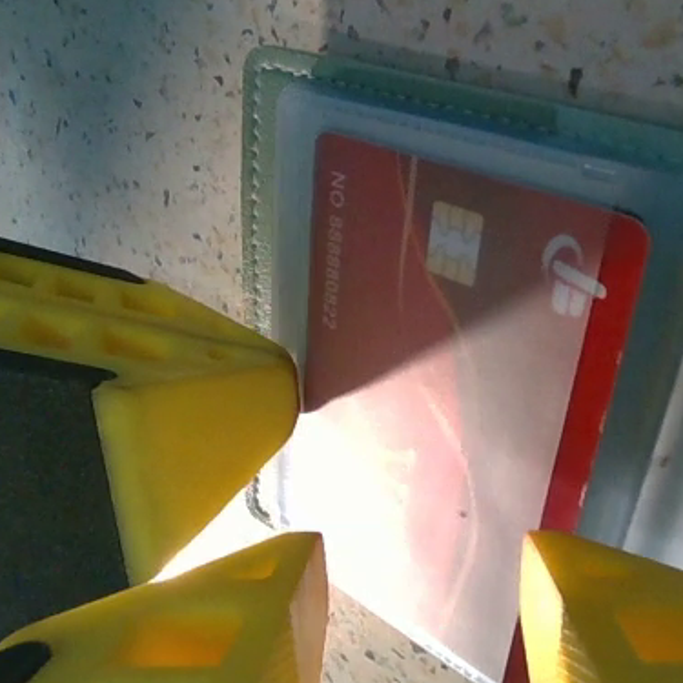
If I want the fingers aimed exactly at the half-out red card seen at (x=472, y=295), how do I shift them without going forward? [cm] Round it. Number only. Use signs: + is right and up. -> (+1, +3)
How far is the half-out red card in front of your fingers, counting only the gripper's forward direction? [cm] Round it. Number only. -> 2
